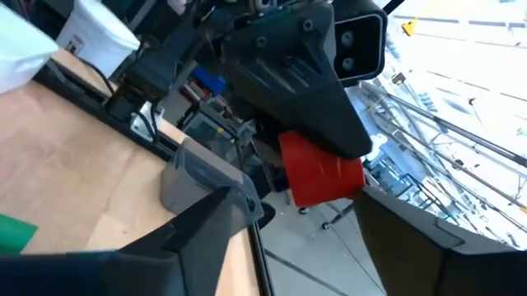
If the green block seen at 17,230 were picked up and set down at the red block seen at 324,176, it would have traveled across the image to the right.
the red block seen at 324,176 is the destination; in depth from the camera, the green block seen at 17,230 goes closer
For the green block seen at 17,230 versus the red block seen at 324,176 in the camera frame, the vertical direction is down.
